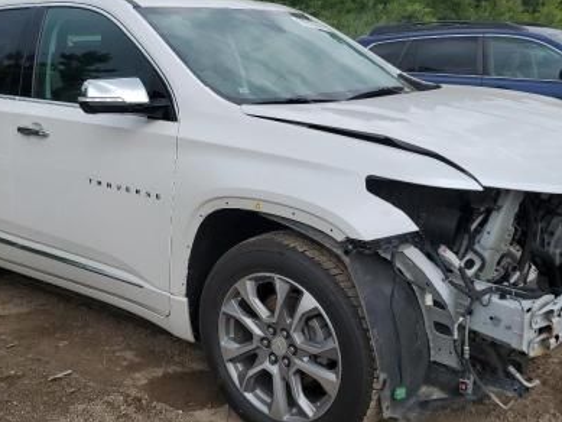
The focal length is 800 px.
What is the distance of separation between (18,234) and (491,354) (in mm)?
2441

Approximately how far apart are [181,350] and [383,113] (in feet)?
5.57

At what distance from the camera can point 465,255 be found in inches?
120

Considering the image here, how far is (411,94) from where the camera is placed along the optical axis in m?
3.93

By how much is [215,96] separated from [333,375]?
1.23 meters

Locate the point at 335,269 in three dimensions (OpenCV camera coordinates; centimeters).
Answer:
(20, 21, 291)

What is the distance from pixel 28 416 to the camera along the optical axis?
3.43 metres

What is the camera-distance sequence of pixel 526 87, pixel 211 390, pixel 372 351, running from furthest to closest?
pixel 526 87 > pixel 211 390 > pixel 372 351

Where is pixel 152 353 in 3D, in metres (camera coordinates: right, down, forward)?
(-0.66, 0.73, 4.11)

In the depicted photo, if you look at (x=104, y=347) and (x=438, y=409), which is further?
(x=104, y=347)

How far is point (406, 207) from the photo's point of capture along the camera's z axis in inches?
121

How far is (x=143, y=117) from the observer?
3.46 metres

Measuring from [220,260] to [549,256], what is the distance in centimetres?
130

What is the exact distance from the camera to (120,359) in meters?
4.04

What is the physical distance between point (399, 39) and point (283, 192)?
6769 mm

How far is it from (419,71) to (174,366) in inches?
237

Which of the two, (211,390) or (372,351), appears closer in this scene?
(372,351)

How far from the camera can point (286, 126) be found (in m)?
3.10

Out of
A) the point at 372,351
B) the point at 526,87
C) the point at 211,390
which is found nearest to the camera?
the point at 372,351

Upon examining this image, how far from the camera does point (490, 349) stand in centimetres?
303

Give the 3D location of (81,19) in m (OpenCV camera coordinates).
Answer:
(-0.97, -0.93, 3.88)

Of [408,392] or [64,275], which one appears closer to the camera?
[408,392]

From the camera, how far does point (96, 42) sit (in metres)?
3.80
